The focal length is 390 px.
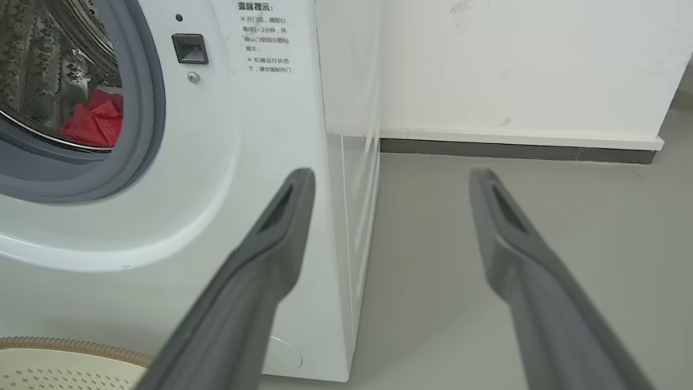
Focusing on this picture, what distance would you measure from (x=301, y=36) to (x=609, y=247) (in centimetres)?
75.3

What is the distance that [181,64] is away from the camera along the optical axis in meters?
0.302

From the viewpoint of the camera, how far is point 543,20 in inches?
29.04

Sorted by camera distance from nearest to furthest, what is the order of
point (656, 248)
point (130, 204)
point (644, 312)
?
point (130, 204)
point (644, 312)
point (656, 248)

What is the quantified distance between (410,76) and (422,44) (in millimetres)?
80

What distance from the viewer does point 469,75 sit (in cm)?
85.0

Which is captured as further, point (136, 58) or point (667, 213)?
point (667, 213)

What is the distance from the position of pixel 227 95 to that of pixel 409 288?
503 mm

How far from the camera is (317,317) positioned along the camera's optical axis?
46.4 cm

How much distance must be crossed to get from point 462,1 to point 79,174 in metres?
0.712

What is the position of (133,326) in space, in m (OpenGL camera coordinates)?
(-0.268, -0.165, -0.536)

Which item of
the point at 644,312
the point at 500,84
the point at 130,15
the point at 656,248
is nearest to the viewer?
the point at 130,15

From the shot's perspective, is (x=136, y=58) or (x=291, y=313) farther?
(x=291, y=313)

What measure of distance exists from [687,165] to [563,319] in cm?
117.0

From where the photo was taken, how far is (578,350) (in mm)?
64

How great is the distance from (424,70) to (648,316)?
25.07 inches

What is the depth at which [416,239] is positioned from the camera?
2.581ft

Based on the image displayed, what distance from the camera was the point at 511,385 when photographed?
56.1 cm

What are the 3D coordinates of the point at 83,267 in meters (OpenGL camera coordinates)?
(-0.290, -0.079, -0.468)

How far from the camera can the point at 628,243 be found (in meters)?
0.733

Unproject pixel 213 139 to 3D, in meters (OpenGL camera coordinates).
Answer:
(-0.112, 0.048, -0.341)

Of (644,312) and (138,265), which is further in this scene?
(644,312)

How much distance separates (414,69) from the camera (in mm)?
869
